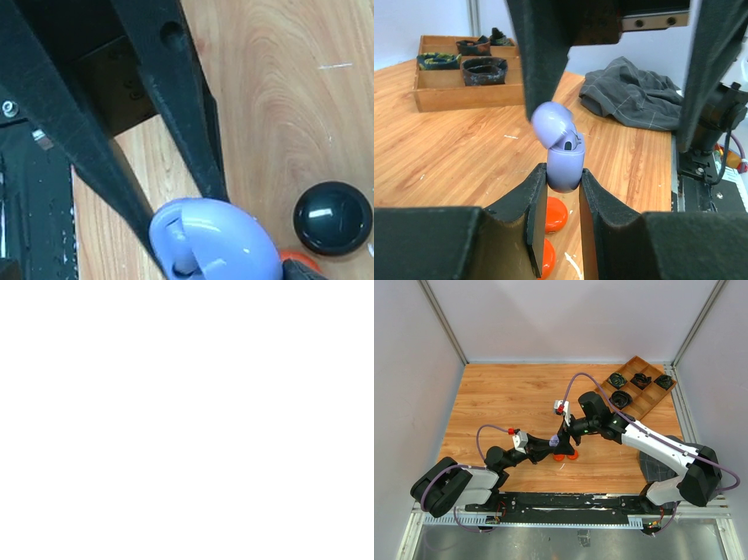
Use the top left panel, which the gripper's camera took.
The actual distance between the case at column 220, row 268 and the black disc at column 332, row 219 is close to 18.5 cm.
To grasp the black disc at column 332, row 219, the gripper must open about 4.8 cm.
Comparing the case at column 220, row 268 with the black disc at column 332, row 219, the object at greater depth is the black disc.
